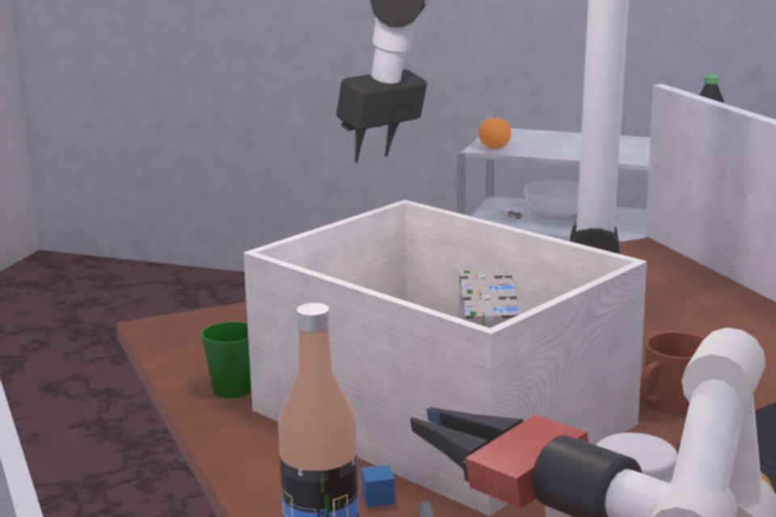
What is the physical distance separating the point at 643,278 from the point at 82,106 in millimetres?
3324

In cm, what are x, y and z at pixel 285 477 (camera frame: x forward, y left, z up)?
(123.9, 9.9, -21.3)

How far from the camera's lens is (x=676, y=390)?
5.371 ft

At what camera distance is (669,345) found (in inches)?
67.16

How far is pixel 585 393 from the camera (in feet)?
4.97

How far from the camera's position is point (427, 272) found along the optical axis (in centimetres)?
180.5

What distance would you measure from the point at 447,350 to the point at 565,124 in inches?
104.66

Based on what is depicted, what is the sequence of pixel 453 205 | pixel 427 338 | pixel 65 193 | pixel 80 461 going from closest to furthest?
pixel 427 338 < pixel 80 461 < pixel 453 205 < pixel 65 193

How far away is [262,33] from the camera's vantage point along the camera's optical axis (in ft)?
13.79

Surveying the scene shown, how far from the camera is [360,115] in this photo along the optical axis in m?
1.81

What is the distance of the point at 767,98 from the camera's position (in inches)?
147.10

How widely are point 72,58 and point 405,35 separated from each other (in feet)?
9.64

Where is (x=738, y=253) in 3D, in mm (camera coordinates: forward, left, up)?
(2086, -572, 9)

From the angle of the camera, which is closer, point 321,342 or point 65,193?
point 321,342

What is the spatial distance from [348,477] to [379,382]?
0.27 meters

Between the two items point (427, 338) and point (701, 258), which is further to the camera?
point (701, 258)

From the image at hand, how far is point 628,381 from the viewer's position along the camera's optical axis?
5.198 feet
